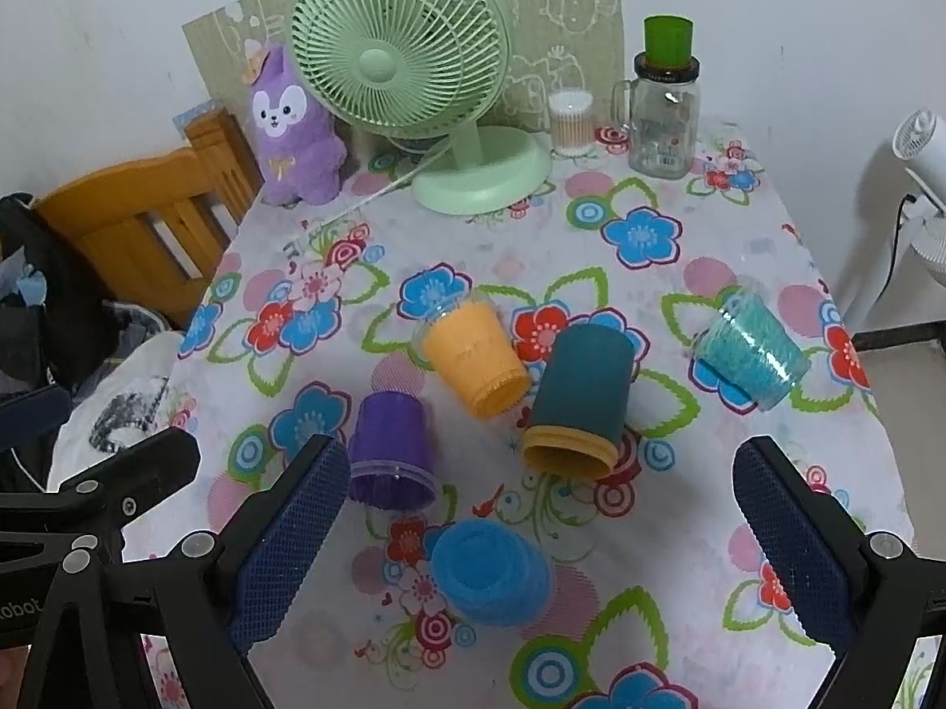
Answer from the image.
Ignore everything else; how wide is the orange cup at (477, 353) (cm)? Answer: Around 6.1 centimeters across.
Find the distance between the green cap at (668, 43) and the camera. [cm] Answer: 44.4 centimeters.
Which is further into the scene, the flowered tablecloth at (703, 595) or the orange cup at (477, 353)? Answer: The orange cup is deeper.
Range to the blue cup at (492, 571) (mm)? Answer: About 238 millimeters from the camera.
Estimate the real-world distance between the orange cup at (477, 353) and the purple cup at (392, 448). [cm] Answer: ~9.5 centimeters
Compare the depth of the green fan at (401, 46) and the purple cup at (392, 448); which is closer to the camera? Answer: It looks like the purple cup is nearer.
